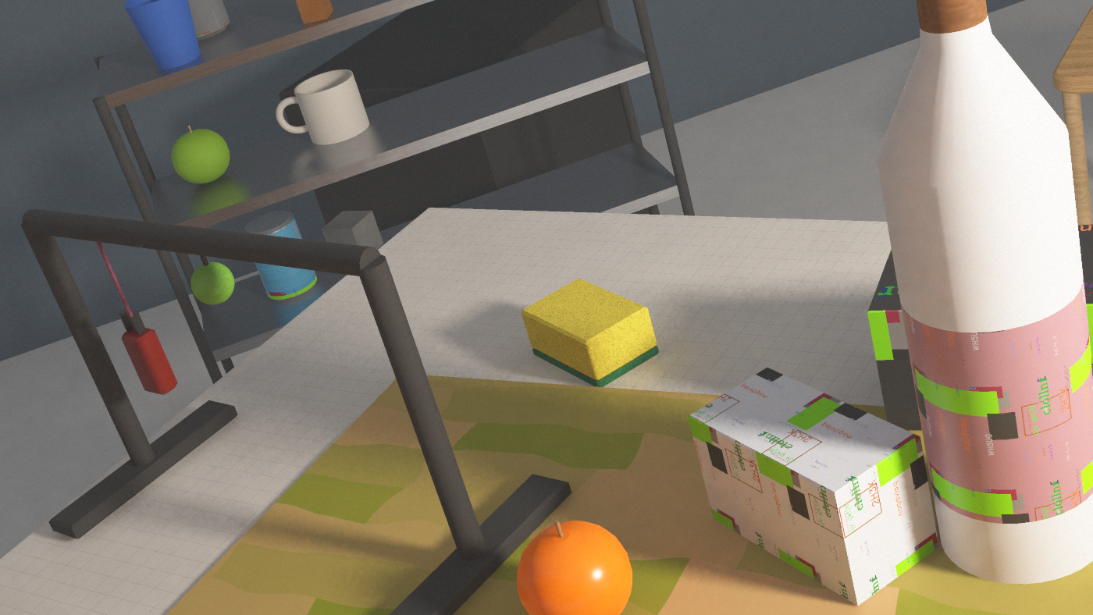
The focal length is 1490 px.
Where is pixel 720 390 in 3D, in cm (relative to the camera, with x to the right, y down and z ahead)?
(11.9, 5.7, 101.6)

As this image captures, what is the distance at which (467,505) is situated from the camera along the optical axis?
2.890ft

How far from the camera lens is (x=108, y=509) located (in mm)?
1074

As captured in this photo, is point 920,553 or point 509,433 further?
point 509,433

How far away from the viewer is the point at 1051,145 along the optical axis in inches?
26.50

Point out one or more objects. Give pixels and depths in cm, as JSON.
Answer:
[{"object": "ball", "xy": [212, 283], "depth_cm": 90.7}, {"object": "bottle", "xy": [992, 302], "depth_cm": 69.5}]

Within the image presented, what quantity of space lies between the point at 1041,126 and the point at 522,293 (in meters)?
0.605

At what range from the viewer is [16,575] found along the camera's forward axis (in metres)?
1.042

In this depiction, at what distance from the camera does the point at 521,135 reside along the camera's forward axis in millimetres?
2600

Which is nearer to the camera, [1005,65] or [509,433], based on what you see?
[1005,65]

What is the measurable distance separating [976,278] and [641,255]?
21.68 inches

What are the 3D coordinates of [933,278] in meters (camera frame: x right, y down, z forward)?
(0.183, -0.014, 0.703)

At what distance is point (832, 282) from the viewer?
1.107 meters

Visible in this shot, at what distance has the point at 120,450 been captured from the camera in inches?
122.04

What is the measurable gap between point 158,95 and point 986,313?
3072mm

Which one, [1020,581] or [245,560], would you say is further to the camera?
[245,560]

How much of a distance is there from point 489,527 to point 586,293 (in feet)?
0.801

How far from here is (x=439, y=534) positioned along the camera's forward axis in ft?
3.114
